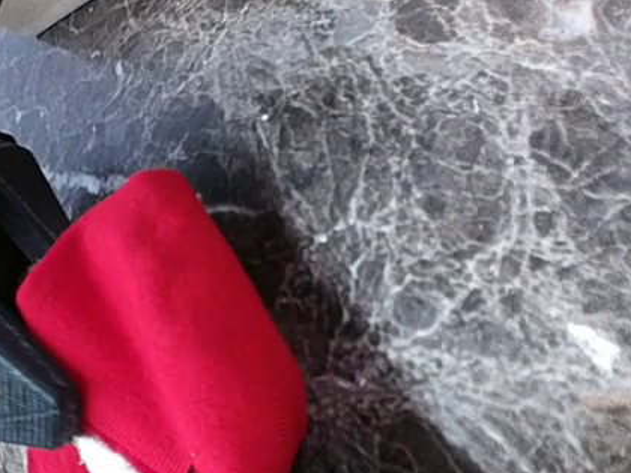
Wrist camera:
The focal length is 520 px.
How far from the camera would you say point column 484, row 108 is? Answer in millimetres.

Maybe 82 millimetres.

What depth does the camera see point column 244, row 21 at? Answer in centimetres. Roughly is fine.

12 centimetres or so.

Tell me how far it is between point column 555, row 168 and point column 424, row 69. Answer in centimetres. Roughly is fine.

About 3 centimetres, straight-line.

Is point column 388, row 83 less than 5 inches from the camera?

Yes

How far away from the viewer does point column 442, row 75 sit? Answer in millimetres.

It's 87 millimetres away.

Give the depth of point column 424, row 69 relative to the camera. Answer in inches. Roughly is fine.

Somewhere near 4 inches.

